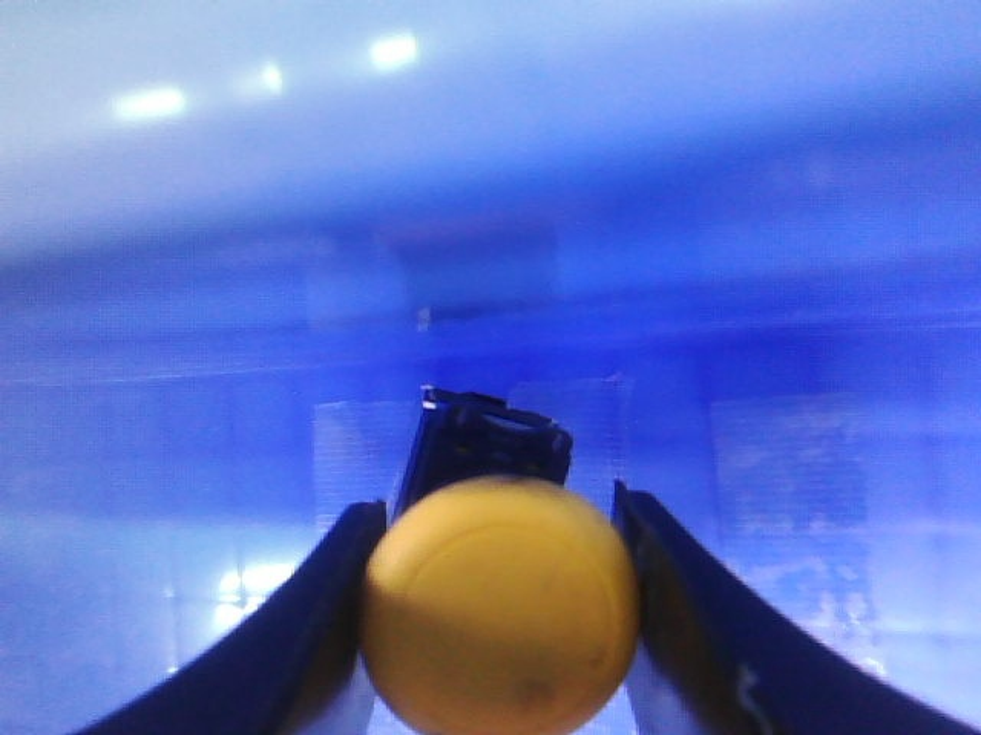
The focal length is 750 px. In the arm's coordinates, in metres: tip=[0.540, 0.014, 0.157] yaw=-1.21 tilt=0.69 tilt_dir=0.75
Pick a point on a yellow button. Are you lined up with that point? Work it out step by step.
Yellow button: pixel (501, 602)
Spot straight below the gripper: (505, 556)
Offset right in the image ≈ 0.006 m
Offset up in the image ≈ -0.006 m
Image right, in the arm's axes = (cos(yaw), sin(yaw)) = (cos(-1.21), sin(-1.21)) = (0.353, -0.936)
Image up, in the arm's axes = (-sin(yaw), cos(yaw)) = (0.936, 0.353)
Move = offset right · image right + offset up · image up = 0.006 · (0.353, -0.936) + (-0.006) · (0.936, 0.353) = (-0.003, -0.008) m
New position = tip + move = (0.540, 0.014) + (-0.003, -0.008) = (0.537, 0.006) m
Length of the move = √((-0.003)² + (-0.008)²) = 0.009 m
Lined up (within 0.02 m)? 0.009 < 0.02, so yes
